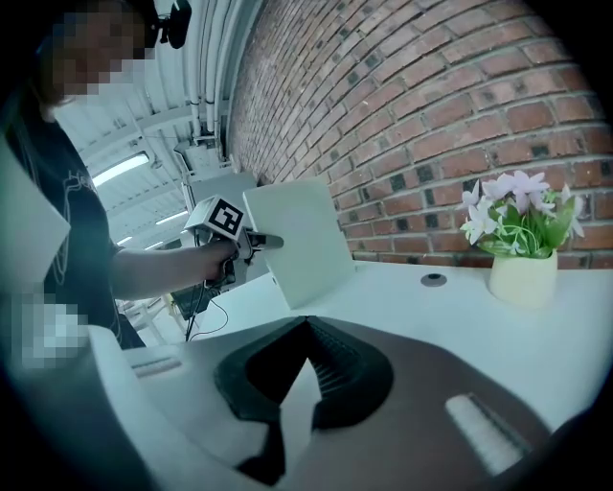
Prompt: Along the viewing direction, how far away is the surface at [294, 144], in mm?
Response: Roughly 637 millimeters.

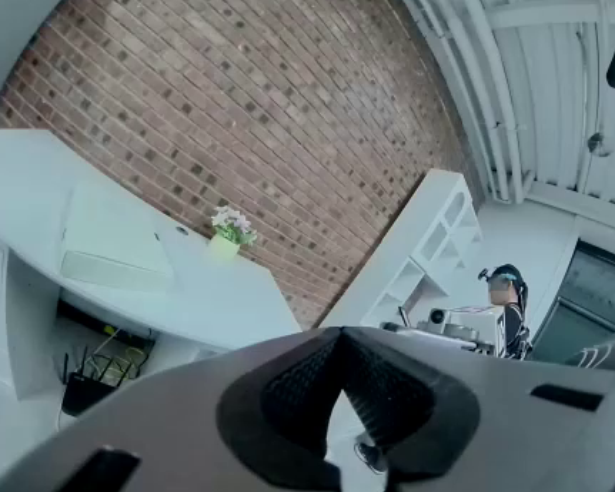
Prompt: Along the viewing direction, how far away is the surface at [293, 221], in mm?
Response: Roughly 1164 millimeters.

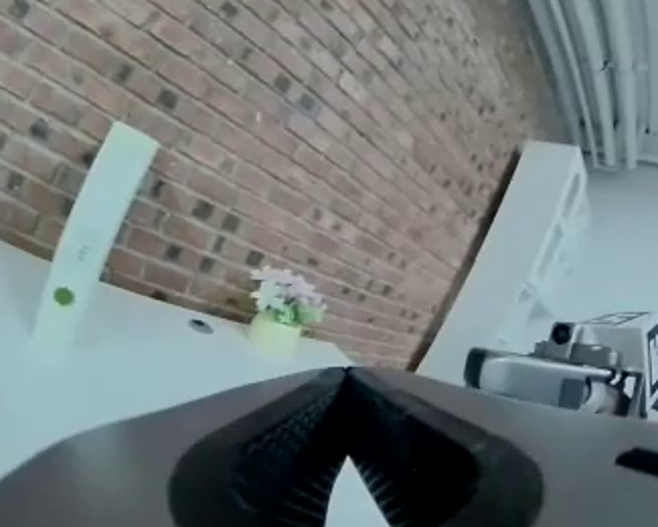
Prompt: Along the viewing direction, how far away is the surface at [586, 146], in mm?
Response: Roughly 1954 millimeters.

